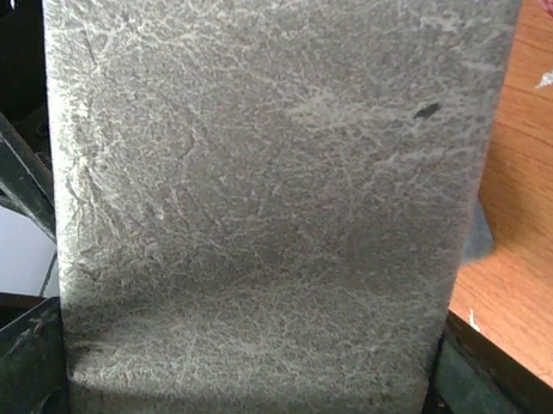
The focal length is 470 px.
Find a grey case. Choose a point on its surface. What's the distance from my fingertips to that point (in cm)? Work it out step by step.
Where the fingertips would meet: pixel (242, 317), depth ~ 9.6 cm
Grey case: pixel (272, 148), depth ~ 7.1 cm
Ahead = object depth - fingertip depth = 7.1 - 9.6 = -2.5 cm
Right of the fingertips ~ 0.4 cm
Down from the fingertips ~ -3.4 cm
Distance = sqrt(ahead**2 + right**2 + down**2) = sqrt((-2.5)**2 + 0.4**2 + (-3.4)**2) = 4.2 cm
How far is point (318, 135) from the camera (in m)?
0.070
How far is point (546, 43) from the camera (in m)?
0.219
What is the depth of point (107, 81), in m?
0.069
